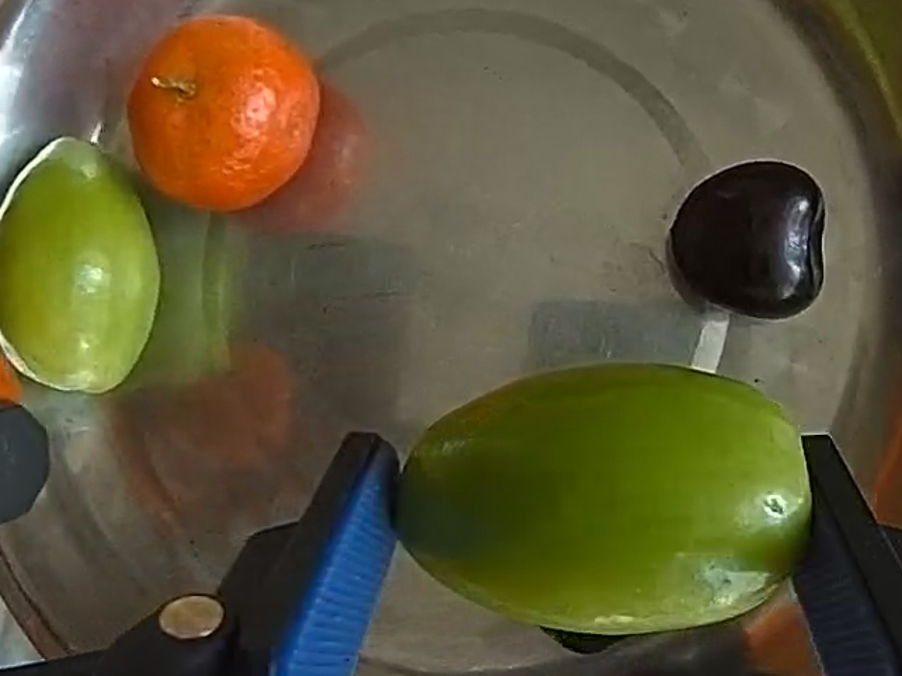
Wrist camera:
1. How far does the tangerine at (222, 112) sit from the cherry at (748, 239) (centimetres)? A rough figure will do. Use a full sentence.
The cherry at (748, 239) and the tangerine at (222, 112) are 10 cm apart.
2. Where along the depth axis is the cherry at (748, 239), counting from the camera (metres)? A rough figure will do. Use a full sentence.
In camera coordinates, the cherry at (748, 239) has a depth of 0.15 m.
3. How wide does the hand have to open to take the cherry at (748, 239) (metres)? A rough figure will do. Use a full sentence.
The width across the cherry at (748, 239) works out to 0.03 m.
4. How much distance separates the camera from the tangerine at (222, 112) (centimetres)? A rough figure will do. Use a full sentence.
The tangerine at (222, 112) has a depth from the camera of 15 cm.
